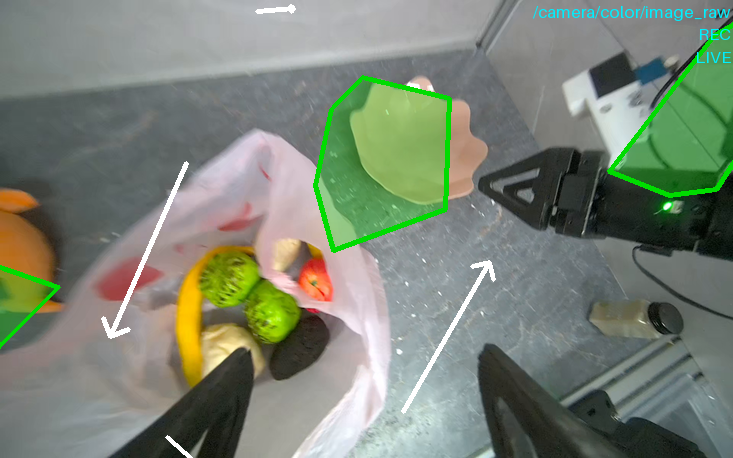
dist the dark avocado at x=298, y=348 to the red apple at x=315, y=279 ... 3.3 inches.
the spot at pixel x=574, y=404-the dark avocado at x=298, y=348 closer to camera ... The dark avocado at x=298, y=348.
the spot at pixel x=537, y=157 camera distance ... 9.2 inches.
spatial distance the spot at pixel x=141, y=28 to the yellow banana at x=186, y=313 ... 17.3 inches.
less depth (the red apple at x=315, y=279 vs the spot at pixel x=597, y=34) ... The red apple at x=315, y=279.
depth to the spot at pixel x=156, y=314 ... 14.2 inches.
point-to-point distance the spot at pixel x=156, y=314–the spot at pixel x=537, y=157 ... 19.7 inches.
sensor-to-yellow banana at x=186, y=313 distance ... 13.4 inches.
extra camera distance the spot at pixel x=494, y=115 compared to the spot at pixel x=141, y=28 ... 7.3 inches.
